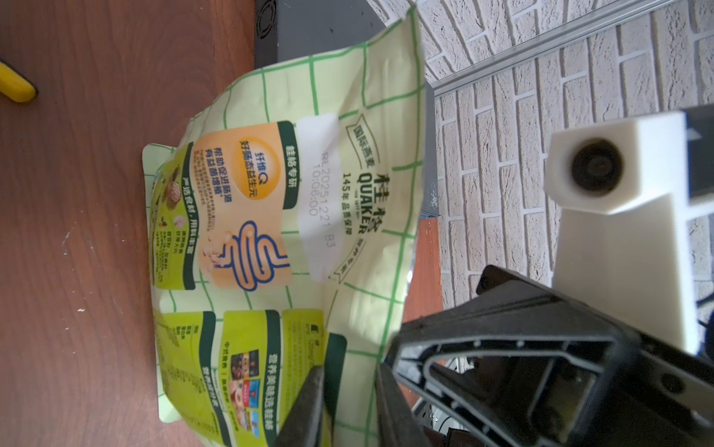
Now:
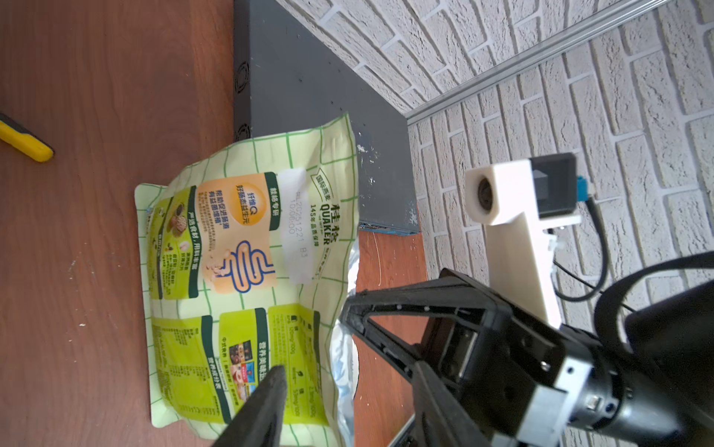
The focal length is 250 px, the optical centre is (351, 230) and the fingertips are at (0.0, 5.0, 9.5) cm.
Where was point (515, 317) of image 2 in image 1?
[647, 350]
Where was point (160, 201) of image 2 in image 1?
[166, 165]
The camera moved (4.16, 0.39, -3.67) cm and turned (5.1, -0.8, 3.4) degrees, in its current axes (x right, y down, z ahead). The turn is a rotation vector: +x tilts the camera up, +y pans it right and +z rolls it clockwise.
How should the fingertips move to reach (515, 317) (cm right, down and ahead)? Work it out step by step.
Match in image 1: (647, 350)
Lens distortion: small
Corrected for the turn = (647, 350) rotated by (-5.1, 0.8, -3.4) degrees = (677, 362)
Disparity in x = 677 − 515 = 162 px
Pixels from centre = 677 − 351 = 326 px
Depth = (focal length × move right − pixels from centre × move ahead) ÷ disparity = (250 × 4.16 − 326 × (-3.67)) ÷ 162 = (1040 − (-1196.42)) ÷ 162 = 2236.42 ÷ 162 = 13.8 cm
Right of the camera ≈ 9.0 cm
Down from the camera ≈ 4.5 cm
Offset = (right, down, depth) − fingertips = (9.0, 4.5, 13.8) − (0.0, 5.0, 9.5) = (9.0, -0.5, 4.3) cm
If I closed now, would that point be between the fingertips? no
